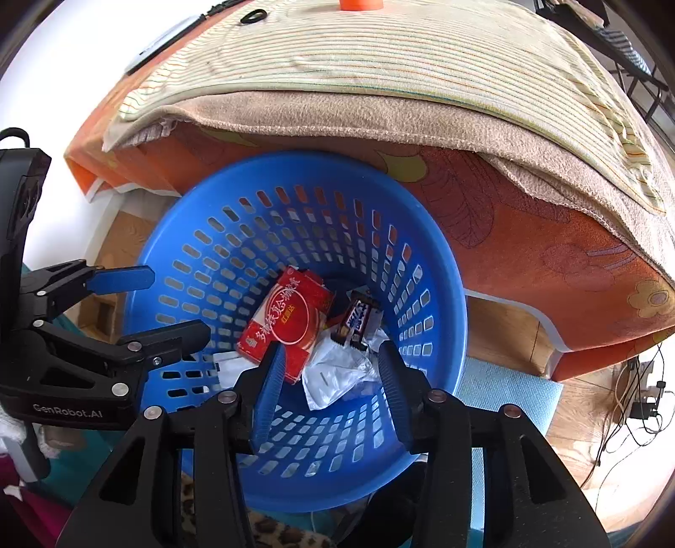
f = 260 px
The z-distance from the camera to the surface at (x=381, y=218) is 0.18 m.
The camera sees the surface at (x=395, y=81) at a depth of 0.10 m.
Weighing the surface at (x=142, y=151) against the surface at (x=339, y=167) for camera distance, the nearer is the surface at (x=339, y=167).
Along the camera's viewing axis, the surface at (x=311, y=321) is 0.31 m out.
From the viewpoint of this photo, the surface at (x=470, y=283) is 0.23 m away.
The Euclidean distance from the surface at (x=411, y=65) to the surface at (x=395, y=81) measures 0.03 m.
The camera is separated from the surface at (x=411, y=65) by 0.11 m.
